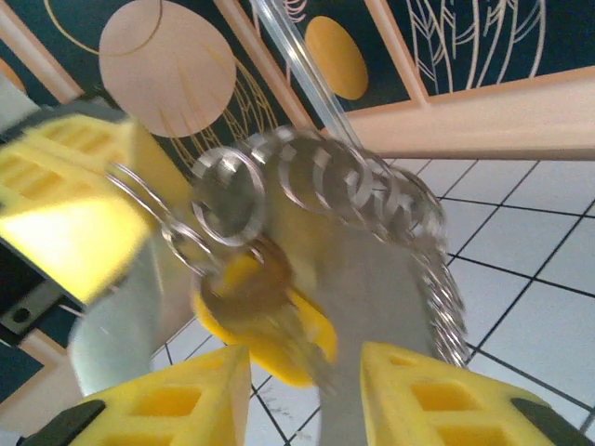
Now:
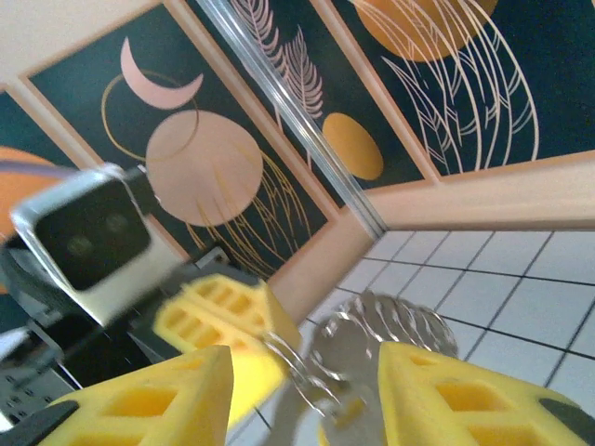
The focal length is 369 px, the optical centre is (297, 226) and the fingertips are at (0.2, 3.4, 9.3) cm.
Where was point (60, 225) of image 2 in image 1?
out of view
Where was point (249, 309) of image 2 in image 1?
[105, 147]
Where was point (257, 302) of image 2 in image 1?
[118, 138]
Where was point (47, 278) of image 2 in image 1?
out of view
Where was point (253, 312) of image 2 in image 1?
[109, 149]
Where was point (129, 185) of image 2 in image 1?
out of view
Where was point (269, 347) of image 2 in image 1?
[114, 184]
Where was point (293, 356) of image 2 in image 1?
[147, 194]
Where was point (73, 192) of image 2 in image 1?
out of view
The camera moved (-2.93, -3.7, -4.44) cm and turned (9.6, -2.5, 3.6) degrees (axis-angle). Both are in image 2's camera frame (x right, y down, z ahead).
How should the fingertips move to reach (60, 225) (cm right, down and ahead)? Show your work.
Same point in image 1: out of view, so can't triangulate
Depth ≈ 14.6 cm
Right of the camera = (x − centre x) × depth / focal length = (60 − 297) × 14.6 / 369 = -9.4 cm
Down from the camera = (y − centre y) × depth / focal length = (225 − 226) × 14.6 / 369 = 0.0 cm
Offset = (right, down, depth) − fingertips = (-9.4, 0.0, 14.6) − (0.2, 3.4, 9.3) = (-9.6, -3.4, 5.3) cm
Between the fingers? no
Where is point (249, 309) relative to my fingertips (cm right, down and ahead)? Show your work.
Same point in image 1: (105, 147)
Lens distortion: small
Corrected for the turn = (105, 147) rotated by (-9.6, 2.5, -3.6) degrees = (126, 222)
Parallax in x = 126 − 249 = -123 px
Pixels from centre = 126 − 297 = -171 px
Depth = (focal length × move right − pixels from centre × move ahead) / parallax = (369 × (-2.93) − (-171) × (-4.44)) / (-123) = (-1081.17 − 759.24) / (-123) = -1840.41 / (-123) = 15.0 cm
Right of the camera = (x − centre x) × depth / focal length = (249 − 297) × 15.0 / 369 = -2.0 cm
Down from the camera = (y − centre y) × depth / focal length = (309 − 226) × 15.0 / 369 = 3.4 cm
Offset = (right, down, depth) − fingertips = (-2.0, 3.4, 15.0) − (0.2, 3.4, 9.3) = (-2.2, 0.0, 5.7) cm
Between the fingers? no
